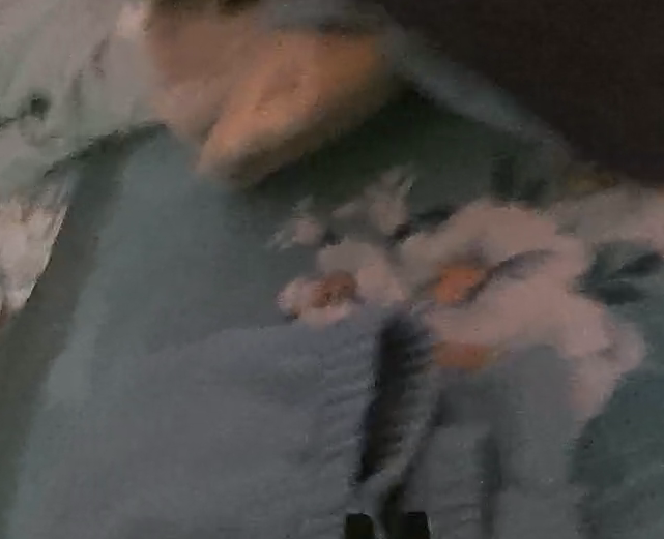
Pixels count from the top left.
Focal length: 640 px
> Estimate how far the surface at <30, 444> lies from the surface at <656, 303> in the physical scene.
39.9 cm.
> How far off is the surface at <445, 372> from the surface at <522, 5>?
13.3 cm.
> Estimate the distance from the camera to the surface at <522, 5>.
18.9 cm.
